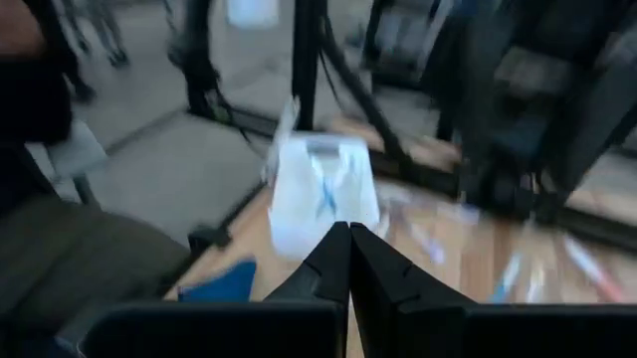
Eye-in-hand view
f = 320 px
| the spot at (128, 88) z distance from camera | 103 inches |
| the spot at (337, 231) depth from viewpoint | 4 inches |
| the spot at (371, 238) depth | 4 inches |
